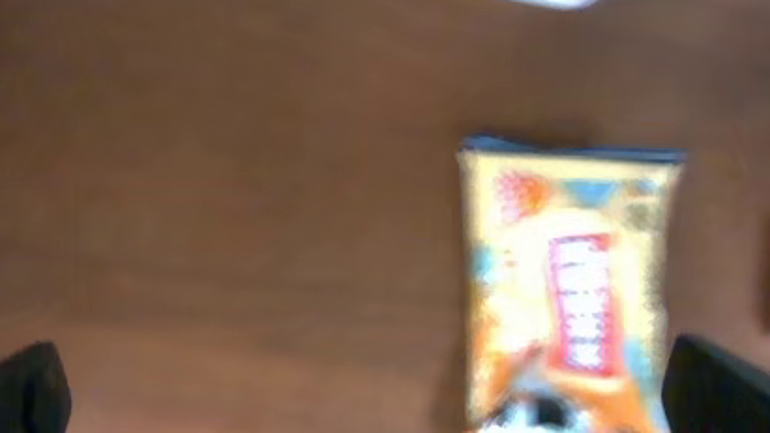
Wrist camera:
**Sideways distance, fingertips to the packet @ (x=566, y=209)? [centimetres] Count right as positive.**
13.3

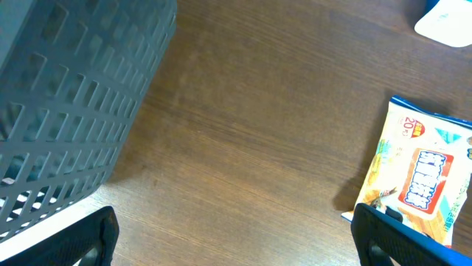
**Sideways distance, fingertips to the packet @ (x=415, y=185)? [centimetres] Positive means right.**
27.1

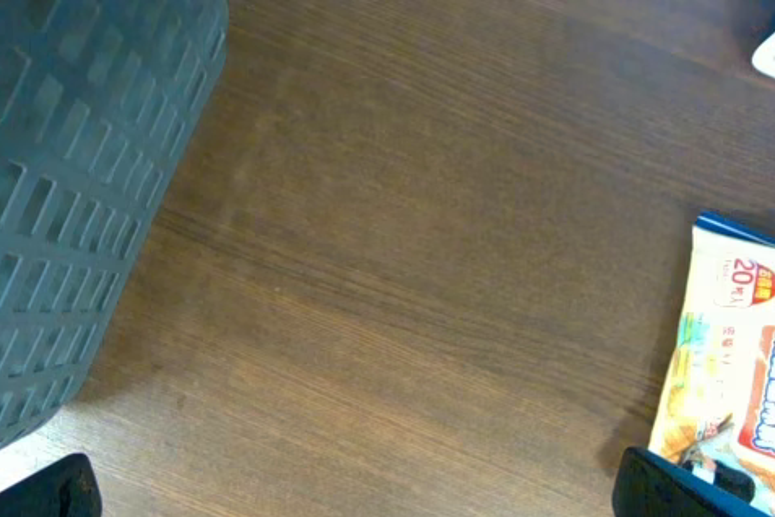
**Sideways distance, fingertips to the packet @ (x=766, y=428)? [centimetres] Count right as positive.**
27.7

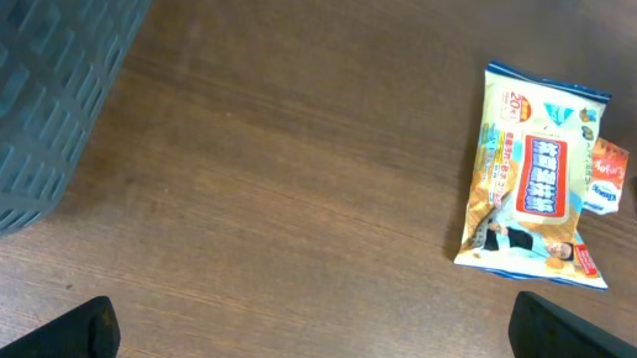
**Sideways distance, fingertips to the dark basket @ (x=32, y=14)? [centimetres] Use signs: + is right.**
-13.2

